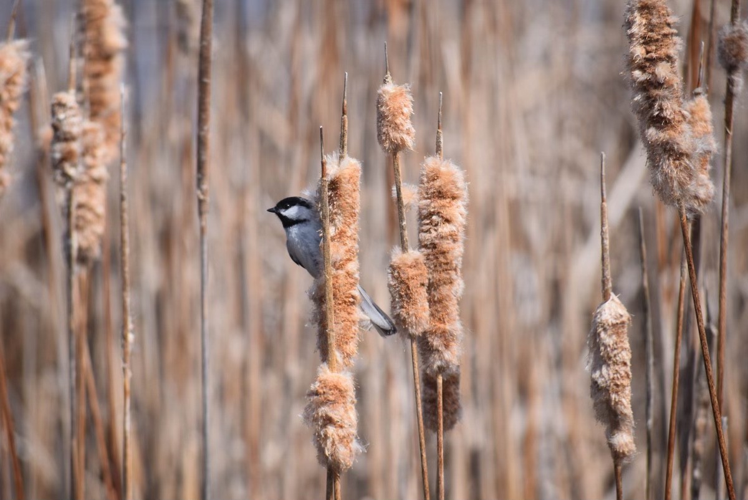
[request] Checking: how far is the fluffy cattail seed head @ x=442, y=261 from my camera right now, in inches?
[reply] About 26.7 in
